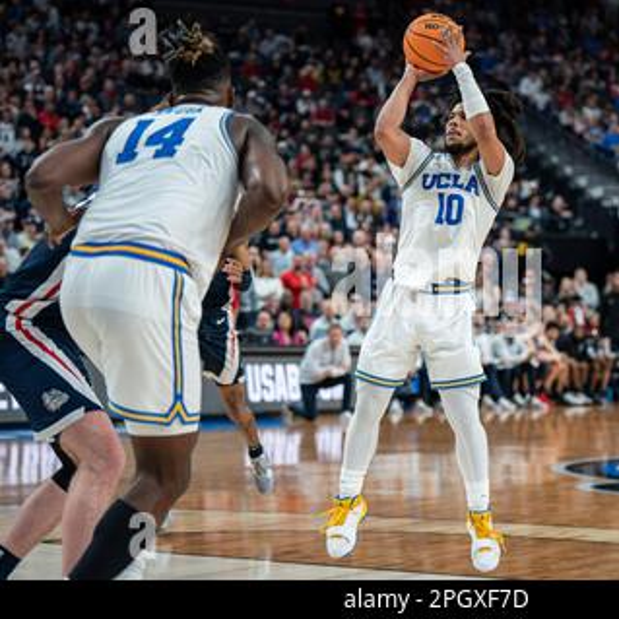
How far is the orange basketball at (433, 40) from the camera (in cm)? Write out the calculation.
Edge pixels: (433, 12), (433, 75)
Physical span ≈ 27.6 cm
Span in pixels = 75 - 12 = 63 px
Focal length ≈ 1330 px
Depth = focal length * physical span / span in pixels = 1330 * 27.6 / 63 = 582.7 cm
